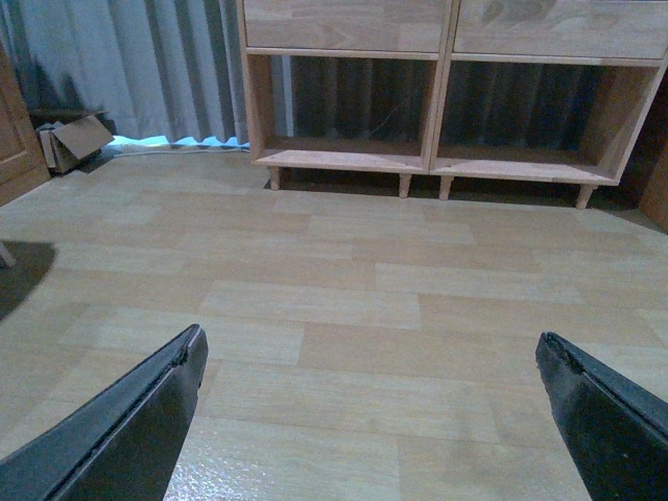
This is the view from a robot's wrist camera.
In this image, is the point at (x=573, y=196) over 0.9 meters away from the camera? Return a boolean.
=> True
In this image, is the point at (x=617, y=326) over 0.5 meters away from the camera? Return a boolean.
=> True
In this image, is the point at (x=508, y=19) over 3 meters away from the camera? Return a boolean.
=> False
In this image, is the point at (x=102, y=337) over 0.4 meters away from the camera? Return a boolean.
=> True
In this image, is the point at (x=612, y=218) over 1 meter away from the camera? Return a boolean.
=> True
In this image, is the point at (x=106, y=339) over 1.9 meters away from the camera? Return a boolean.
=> False
